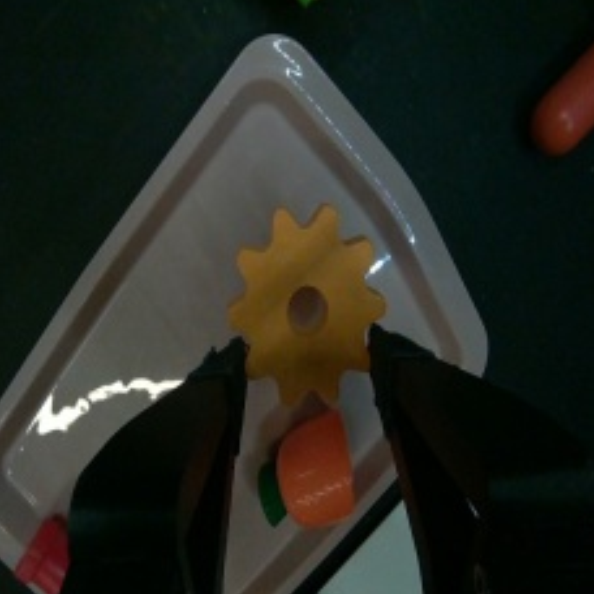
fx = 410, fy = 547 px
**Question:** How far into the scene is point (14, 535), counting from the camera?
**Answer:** roughly 19.2 centimetres

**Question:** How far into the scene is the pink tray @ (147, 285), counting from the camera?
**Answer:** roughly 18.4 centimetres

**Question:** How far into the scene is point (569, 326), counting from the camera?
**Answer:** roughly 21.0 centimetres

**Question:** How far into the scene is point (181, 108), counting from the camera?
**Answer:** roughly 17.1 centimetres

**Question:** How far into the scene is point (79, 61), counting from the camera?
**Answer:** roughly 16.4 centimetres

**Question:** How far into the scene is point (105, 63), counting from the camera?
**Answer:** roughly 16.5 centimetres

